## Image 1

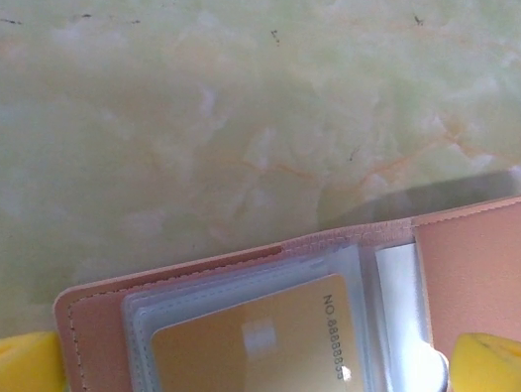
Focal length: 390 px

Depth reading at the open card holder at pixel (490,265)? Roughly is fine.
Maybe 128 millimetres.
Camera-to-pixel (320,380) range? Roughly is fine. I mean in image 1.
It's about 107 millimetres away.
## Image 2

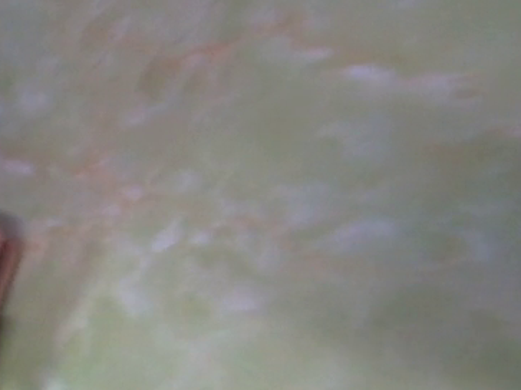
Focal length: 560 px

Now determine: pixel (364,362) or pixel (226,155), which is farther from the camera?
Pixel (226,155), by depth.
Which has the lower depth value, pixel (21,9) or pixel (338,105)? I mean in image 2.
Closer: pixel (338,105)
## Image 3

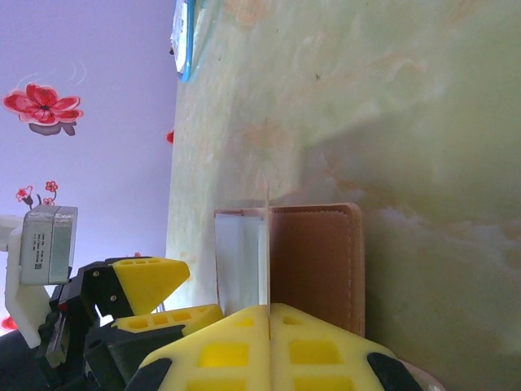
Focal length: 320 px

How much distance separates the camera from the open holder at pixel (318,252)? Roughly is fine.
It's roughly 100 millimetres from the lens.
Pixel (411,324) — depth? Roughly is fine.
About 81 millimetres from the camera.
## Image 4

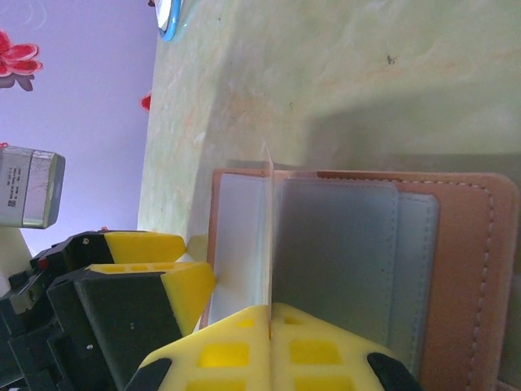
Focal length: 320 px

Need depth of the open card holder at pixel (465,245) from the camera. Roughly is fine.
The camera is 68 millimetres from the open card holder at pixel (465,245).
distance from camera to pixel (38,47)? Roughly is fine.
The camera is 495 millimetres from pixel (38,47).
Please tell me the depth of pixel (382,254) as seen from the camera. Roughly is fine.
About 85 millimetres from the camera.
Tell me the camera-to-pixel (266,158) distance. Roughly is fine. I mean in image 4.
About 157 millimetres.
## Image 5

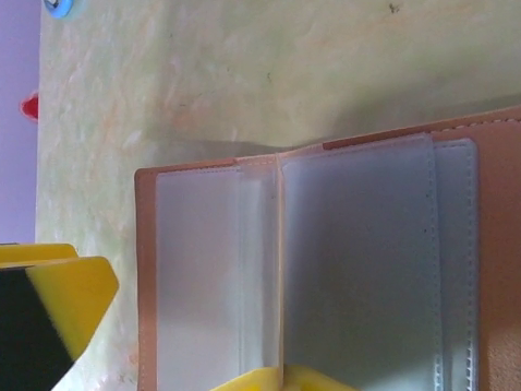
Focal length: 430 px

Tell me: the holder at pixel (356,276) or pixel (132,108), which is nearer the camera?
It's the holder at pixel (356,276).
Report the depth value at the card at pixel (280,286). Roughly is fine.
Approximately 140 millimetres.
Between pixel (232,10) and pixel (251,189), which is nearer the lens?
Going with pixel (251,189).
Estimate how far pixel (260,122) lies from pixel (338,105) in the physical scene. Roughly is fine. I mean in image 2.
I get 28 millimetres.
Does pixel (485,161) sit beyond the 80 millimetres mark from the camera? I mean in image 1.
Yes.
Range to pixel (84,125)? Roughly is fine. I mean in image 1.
It's roughly 95 millimetres from the lens.
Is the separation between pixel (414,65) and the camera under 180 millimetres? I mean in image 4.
Yes.
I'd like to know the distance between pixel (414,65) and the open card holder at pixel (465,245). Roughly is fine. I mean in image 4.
51 millimetres
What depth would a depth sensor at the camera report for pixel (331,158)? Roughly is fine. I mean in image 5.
The depth is 125 millimetres.
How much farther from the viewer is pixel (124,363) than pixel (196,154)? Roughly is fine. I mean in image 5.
I'd say 69 millimetres.
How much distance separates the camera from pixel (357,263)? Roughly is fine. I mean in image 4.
Approximately 93 millimetres.
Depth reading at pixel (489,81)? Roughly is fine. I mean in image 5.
Roughly 94 millimetres.
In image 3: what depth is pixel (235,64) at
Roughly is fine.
239 millimetres or so.
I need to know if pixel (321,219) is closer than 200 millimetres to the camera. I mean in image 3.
Yes.
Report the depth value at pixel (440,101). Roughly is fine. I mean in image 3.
Somewhere near 77 millimetres.
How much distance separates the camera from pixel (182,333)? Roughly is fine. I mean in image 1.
94 millimetres from the camera.
